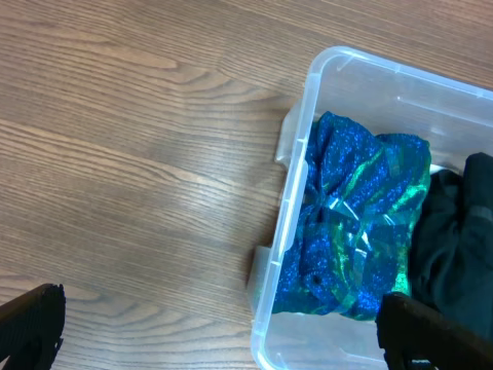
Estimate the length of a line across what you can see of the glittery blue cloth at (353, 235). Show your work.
True size: about 18.6 cm
Endpoints: (338, 311), (375, 136)
Size in pixels = sqrt((375 - 338)^2 + (311 - 136)^2) = 179 px
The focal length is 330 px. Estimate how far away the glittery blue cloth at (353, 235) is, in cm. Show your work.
Distance = focal length * true size / size in pixels = 330 * 18.6 / 179 = 34.3 cm
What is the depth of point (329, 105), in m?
0.375
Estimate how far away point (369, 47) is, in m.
0.430
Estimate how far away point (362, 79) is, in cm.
30.8
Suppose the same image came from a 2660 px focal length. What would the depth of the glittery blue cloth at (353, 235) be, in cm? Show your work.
Distance = focal length * true size / size in pixels = 2660 * 18.6 / 179 = 276.4 cm
